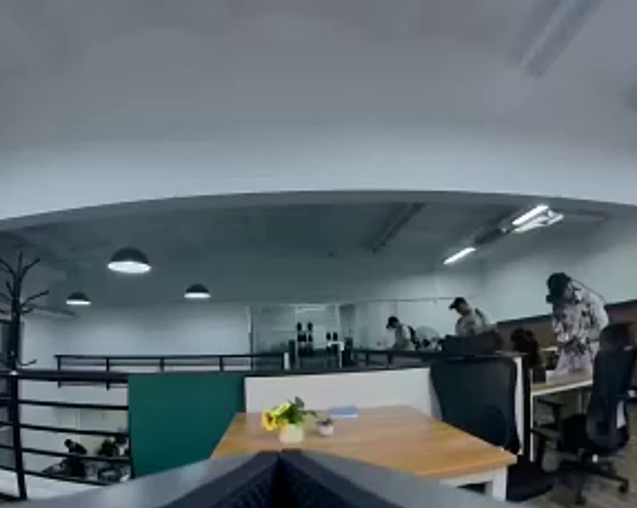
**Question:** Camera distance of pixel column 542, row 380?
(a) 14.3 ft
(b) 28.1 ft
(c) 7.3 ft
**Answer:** (c)

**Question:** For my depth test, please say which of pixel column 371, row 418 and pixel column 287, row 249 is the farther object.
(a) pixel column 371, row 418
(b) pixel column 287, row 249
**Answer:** (b)

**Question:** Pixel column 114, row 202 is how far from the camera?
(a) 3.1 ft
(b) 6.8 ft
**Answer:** (b)

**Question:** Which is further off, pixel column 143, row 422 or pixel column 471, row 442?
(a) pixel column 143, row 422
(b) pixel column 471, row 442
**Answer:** (a)

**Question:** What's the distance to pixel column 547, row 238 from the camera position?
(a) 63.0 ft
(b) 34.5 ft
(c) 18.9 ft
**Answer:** (c)

